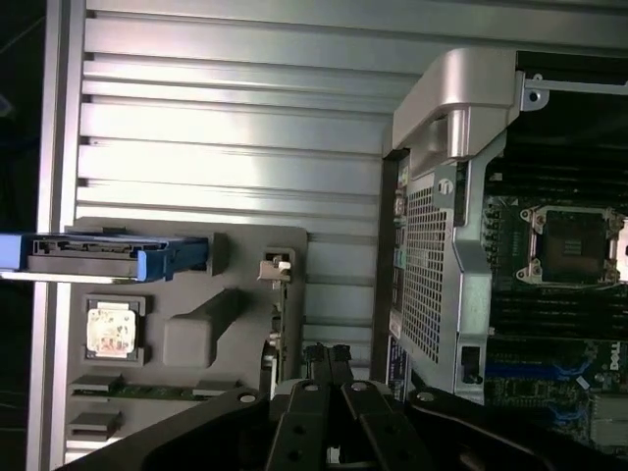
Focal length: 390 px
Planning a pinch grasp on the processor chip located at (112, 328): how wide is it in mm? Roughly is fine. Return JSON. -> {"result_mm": 45}
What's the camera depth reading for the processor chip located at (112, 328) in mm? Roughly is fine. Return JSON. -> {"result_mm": 347}
